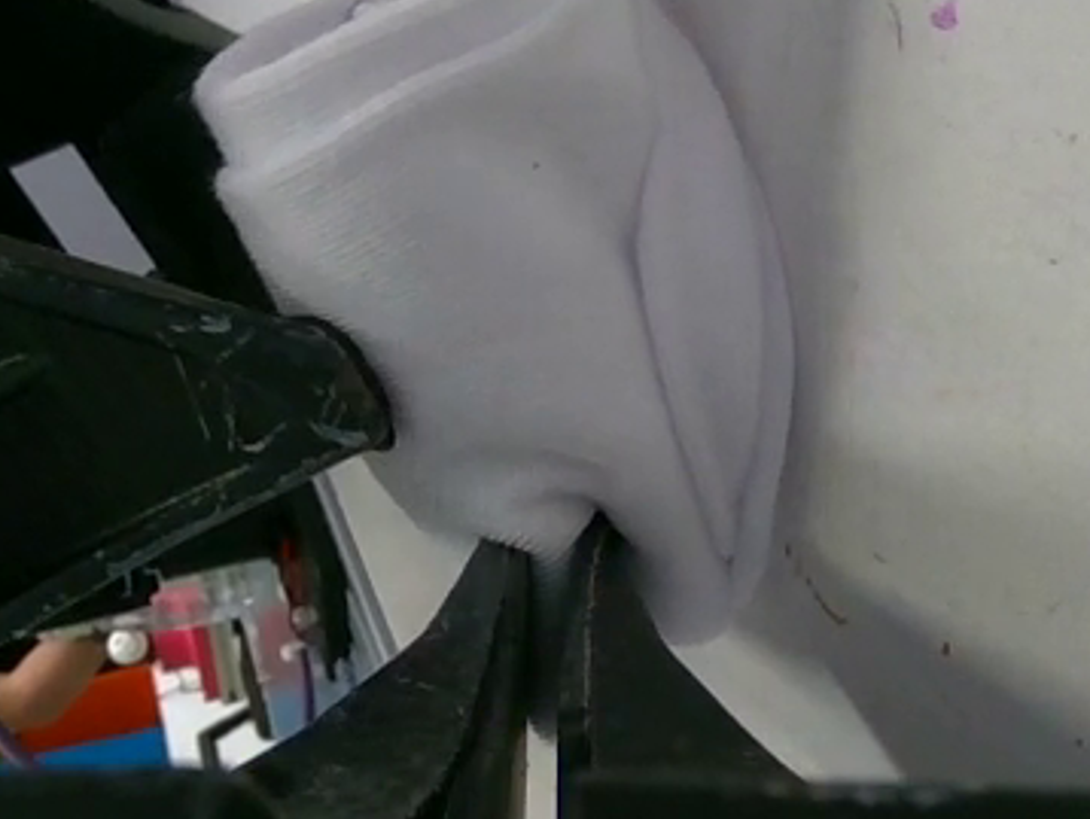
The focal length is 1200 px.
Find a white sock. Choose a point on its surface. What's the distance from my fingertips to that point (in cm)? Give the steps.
Where the fingertips would meet: pixel (563, 554), depth ≈ 14.9 cm
White sock: pixel (482, 165), depth ≈ 11.9 cm
Forward = object depth - fingertip depth = 11.9 - 14.9 = -3.0 cm
Right of the fingertips ≈ -0.7 cm
Down from the fingertips ≈ -4.2 cm
Total distance = √(forward² + right² + down²) = √((-3.0)² + (-0.7)² + (-4.2)²) = 5.2 cm
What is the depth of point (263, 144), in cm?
11.7
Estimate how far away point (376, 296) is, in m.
0.120
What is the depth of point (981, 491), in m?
0.107
